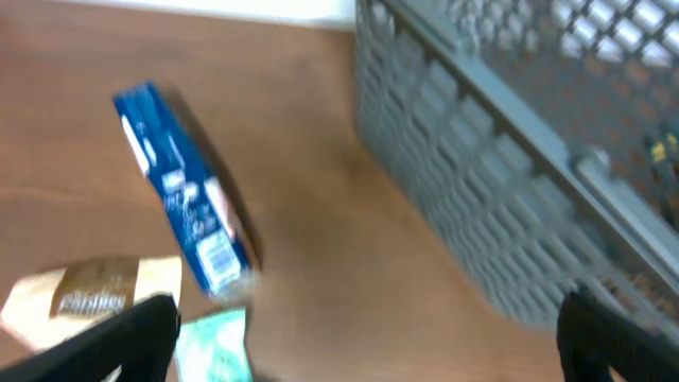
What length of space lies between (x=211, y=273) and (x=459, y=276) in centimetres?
29.5

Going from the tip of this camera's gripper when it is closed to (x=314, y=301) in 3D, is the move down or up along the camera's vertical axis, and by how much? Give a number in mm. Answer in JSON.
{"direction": "down", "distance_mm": 96}

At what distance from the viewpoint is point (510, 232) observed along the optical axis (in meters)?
0.278

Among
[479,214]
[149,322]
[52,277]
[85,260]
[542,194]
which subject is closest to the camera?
[149,322]

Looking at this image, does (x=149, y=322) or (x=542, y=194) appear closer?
(x=149, y=322)

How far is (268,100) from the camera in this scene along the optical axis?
0.513m

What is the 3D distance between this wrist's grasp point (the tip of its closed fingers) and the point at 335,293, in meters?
0.328

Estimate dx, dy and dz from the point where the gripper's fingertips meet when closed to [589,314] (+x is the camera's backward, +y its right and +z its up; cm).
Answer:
(2.1, 5.5, 0.7)

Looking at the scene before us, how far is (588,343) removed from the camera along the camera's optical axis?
0.073 metres

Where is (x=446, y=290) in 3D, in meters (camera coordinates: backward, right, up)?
(-0.426, 0.130, -0.122)

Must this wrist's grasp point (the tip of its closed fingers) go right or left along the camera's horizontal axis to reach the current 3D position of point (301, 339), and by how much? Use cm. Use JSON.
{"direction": "left", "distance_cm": 4.4}

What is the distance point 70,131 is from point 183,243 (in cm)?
26.8

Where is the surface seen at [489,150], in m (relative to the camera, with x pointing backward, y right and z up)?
(-0.244, 0.105, 0.030)

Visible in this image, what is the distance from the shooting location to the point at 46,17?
0.534 m

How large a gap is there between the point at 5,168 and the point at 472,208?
0.558m

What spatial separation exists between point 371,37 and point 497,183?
15.7cm

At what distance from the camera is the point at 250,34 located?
56.2 cm

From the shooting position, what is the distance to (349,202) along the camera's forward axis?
0.460 m

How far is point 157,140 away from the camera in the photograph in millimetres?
390

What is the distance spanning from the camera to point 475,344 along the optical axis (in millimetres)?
404

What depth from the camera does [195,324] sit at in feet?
0.307

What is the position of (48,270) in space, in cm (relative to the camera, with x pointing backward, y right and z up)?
(-38.9, -33.5, -8.9)

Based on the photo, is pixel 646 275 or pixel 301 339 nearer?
pixel 646 275

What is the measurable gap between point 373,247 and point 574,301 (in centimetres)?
36.2

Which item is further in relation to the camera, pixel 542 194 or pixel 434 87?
pixel 434 87

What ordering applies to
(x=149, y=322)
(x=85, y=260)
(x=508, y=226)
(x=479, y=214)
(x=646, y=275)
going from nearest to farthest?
1. (x=149, y=322)
2. (x=646, y=275)
3. (x=508, y=226)
4. (x=479, y=214)
5. (x=85, y=260)

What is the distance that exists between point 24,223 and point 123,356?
18.71 inches
